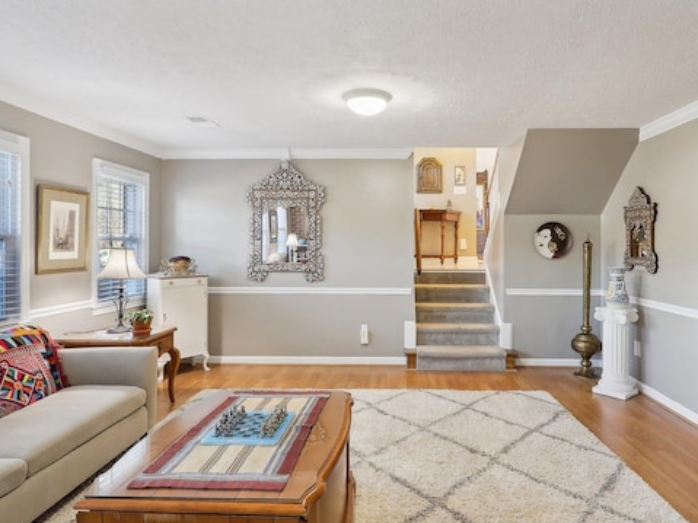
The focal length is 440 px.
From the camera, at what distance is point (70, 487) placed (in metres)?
2.35

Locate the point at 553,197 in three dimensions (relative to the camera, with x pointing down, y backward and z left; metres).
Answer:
(-0.67, -4.38, -2.13)

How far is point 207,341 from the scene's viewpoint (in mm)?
5011

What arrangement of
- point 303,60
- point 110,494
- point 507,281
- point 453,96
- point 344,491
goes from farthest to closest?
point 507,281 > point 453,96 > point 303,60 > point 344,491 > point 110,494

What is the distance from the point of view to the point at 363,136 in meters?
4.17

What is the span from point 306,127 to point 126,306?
2.39 meters

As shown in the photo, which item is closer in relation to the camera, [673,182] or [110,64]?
[110,64]

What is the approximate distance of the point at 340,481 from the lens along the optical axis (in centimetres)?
190

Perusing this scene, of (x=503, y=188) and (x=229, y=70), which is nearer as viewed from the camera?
(x=229, y=70)

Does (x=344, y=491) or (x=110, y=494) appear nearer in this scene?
(x=110, y=494)

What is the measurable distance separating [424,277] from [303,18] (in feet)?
13.3

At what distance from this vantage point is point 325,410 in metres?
2.18

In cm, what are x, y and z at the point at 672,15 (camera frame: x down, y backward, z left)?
(-110, -179, -144)

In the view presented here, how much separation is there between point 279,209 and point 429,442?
300cm

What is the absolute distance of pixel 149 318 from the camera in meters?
3.54

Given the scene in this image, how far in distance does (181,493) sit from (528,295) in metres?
4.05

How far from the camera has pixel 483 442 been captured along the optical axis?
9.34ft

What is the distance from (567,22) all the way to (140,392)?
3152mm

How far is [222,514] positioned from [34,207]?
9.57ft

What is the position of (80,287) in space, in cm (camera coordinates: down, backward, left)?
(21, -388, 216)

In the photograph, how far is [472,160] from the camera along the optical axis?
24.8ft

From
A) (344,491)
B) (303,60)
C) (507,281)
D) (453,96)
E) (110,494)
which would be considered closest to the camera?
(110,494)

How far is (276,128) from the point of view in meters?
4.01
